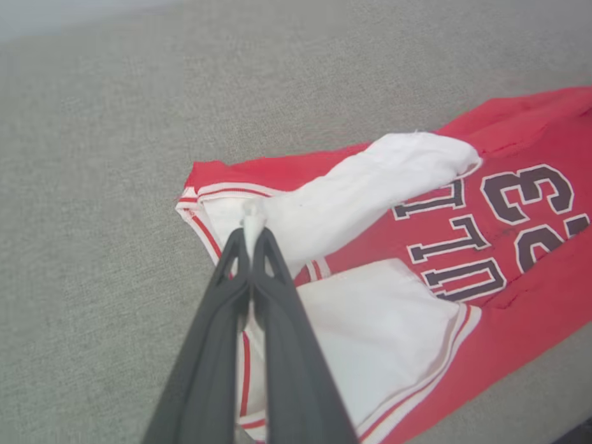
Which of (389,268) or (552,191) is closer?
(389,268)

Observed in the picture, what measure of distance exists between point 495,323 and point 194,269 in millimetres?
207

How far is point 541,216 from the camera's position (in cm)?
26.5

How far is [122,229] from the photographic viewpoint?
21.2 centimetres

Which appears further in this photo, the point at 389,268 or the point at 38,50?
the point at 38,50

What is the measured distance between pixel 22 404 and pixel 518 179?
0.390 metres

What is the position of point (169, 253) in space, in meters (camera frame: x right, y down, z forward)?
(-0.087, 0.022, 0.210)

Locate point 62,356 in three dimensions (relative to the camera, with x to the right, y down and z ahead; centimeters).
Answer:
(-14.5, 8.4, 17.9)

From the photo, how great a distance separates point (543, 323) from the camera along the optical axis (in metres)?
0.233

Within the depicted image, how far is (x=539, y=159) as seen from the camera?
0.283 metres

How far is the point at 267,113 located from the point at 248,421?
8.95 inches

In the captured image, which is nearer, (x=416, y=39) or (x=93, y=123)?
(x=93, y=123)

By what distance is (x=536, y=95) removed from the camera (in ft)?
1.020

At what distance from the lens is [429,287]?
0.754 feet

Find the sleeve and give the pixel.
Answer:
[360,185]

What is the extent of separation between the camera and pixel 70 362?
179mm

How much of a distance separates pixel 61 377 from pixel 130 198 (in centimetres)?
12.4

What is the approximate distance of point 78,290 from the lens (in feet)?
0.634
